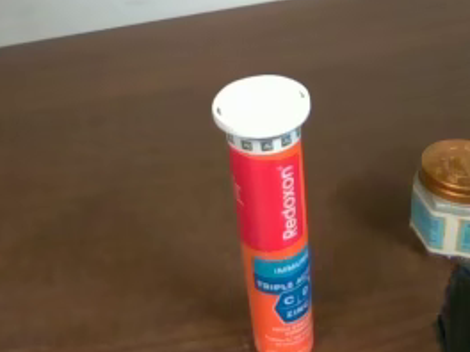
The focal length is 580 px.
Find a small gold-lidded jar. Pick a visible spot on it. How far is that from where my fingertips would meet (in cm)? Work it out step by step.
Where the fingertips would meet: at (161, 298), depth: about 9.5 cm
Small gold-lidded jar: at (460, 191), depth: about 27.2 cm
Ahead = object depth - fingertip depth = 27.2 - 9.5 = 17.7 cm
Right of the fingertips: about 13.9 cm
Down from the fingertips: about 1.2 cm
Total distance = sqrt(ahead^2 + right^2 + down^2) = sqrt(17.7^2 + 13.9^2 + 1.2^2) = 22.5 cm
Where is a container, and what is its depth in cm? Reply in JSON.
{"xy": [262, 104], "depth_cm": 20.0}
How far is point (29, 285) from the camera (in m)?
0.332
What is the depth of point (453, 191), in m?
0.273
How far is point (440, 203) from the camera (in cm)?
28.0
